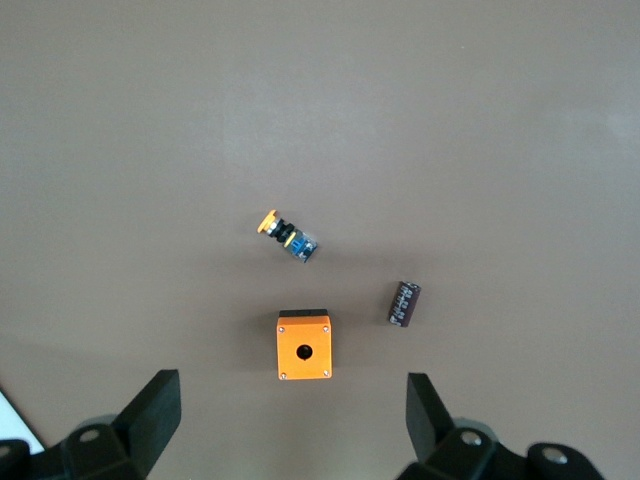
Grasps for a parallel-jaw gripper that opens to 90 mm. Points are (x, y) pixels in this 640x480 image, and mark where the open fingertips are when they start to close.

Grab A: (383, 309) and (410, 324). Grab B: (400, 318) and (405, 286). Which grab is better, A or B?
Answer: A

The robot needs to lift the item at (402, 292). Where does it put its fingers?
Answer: [[387, 297], [417, 307]]

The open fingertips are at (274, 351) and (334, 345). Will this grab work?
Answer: Yes

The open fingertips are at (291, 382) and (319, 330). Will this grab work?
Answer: No

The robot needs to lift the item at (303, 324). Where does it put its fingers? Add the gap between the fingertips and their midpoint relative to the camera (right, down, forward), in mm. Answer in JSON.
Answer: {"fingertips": [[272, 343], [335, 341]], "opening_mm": 90, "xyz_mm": [-26, 142, 546]}

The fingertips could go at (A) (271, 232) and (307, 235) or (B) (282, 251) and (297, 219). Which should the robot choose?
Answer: B

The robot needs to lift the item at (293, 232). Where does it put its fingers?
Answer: [[279, 248], [299, 219]]

